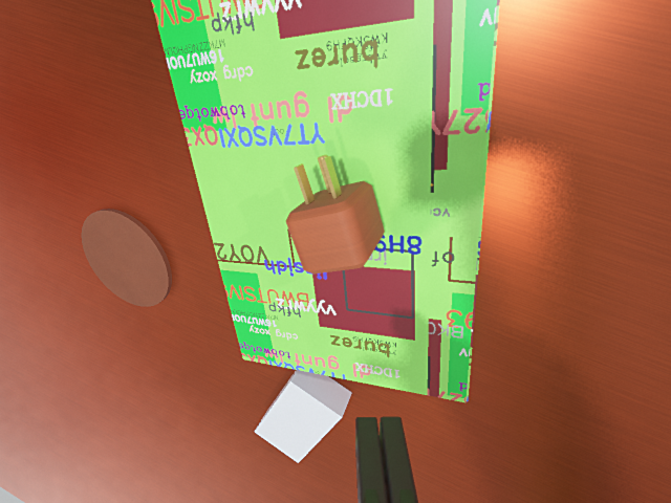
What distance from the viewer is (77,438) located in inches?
19.59

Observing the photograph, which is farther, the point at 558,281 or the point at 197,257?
the point at 197,257

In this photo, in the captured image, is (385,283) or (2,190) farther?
(2,190)

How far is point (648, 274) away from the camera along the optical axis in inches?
6.79

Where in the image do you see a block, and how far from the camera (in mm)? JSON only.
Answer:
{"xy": [303, 413], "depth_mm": 267}

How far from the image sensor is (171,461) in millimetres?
430

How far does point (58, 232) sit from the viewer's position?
0.32m

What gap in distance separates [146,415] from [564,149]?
1.483ft

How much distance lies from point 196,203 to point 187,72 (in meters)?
0.10

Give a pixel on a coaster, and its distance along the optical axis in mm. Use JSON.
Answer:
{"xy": [126, 257], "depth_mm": 292}

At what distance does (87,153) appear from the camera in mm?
263

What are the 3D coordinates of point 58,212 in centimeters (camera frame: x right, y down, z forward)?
(-23.0, -3.3, 30.3)

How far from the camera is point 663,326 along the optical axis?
0.592 ft

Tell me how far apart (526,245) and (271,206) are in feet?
0.43

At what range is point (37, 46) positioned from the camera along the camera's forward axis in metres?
0.24

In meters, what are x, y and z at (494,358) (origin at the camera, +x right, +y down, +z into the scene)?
(0.096, 0.065, 0.221)

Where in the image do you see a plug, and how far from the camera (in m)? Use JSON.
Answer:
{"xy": [334, 222], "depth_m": 0.138}

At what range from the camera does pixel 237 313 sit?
0.23 metres

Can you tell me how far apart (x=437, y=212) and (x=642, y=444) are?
19.2 centimetres

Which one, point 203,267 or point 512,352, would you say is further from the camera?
point 203,267

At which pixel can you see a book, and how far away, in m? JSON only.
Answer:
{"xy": [376, 130], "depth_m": 0.155}
